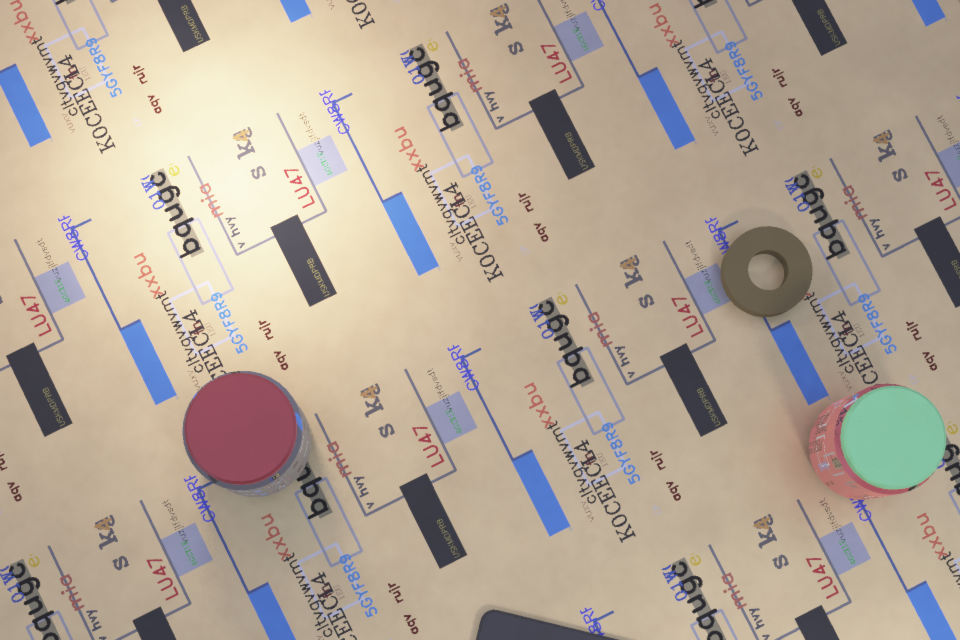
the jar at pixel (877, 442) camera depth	4.8 feet
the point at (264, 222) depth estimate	5.3 feet
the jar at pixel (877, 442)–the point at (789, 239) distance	0.7 feet
